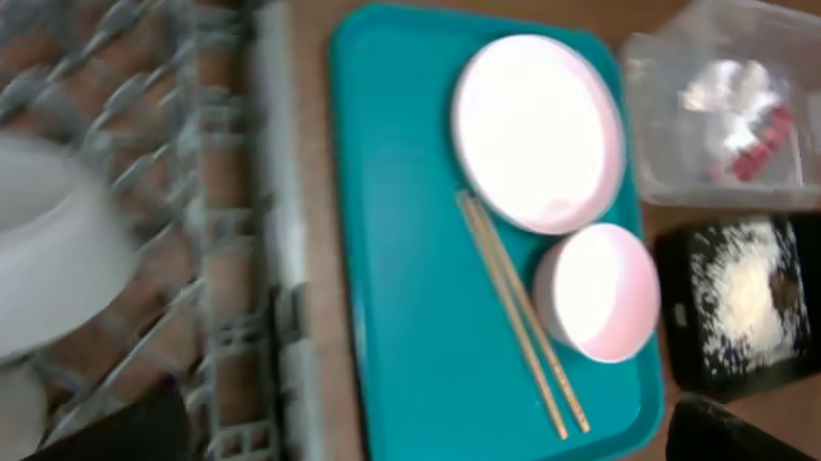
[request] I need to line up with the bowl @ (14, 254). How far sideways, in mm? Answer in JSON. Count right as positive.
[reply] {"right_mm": -167}
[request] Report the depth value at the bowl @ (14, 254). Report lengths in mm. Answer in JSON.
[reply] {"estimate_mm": 200}
